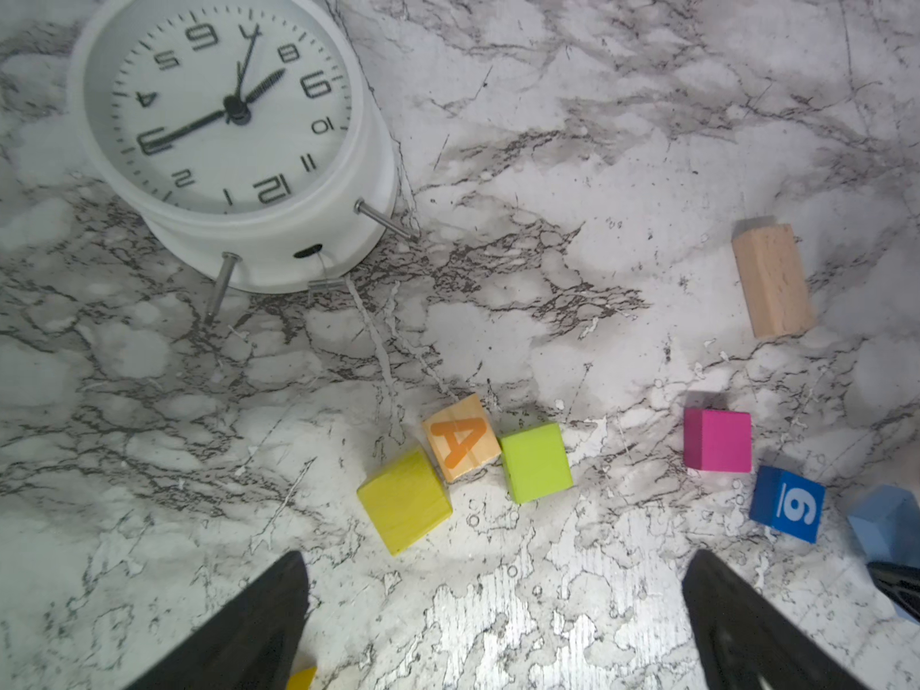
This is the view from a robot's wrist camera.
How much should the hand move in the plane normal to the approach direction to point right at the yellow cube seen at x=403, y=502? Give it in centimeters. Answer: left by 3.6 centimeters and down by 3.6 centimeters
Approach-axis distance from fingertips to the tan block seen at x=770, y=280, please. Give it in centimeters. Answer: 15.0 centimeters
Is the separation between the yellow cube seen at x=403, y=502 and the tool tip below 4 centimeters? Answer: no
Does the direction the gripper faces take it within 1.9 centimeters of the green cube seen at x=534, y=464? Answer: no
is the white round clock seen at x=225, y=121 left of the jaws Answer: yes
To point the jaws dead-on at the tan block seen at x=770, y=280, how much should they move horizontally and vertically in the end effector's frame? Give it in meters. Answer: right by 0.159 meters and up by 0.024 meters
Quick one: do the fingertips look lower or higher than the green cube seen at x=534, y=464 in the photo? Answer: lower
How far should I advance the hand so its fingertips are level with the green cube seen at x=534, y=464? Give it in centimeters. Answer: 8.3 centimeters
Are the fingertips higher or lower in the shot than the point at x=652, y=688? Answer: higher
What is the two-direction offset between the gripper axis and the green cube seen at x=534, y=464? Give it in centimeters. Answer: right by 2.1 centimeters and down by 4.0 centimeters
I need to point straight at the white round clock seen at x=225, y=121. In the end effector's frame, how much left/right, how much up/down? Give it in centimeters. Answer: left by 10.2 centimeters and up by 9.6 centimeters
